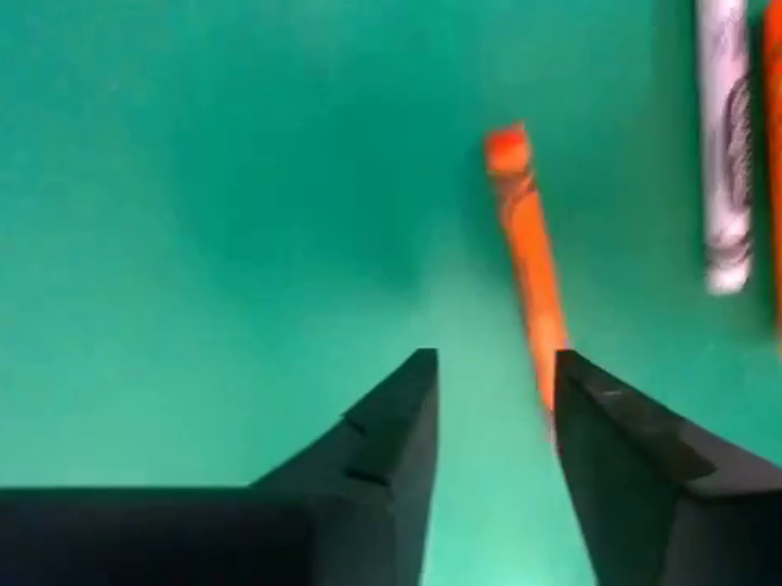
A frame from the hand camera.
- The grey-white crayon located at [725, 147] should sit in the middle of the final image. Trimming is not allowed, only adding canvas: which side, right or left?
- Right.
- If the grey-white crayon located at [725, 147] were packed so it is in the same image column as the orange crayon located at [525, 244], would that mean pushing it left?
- Yes.
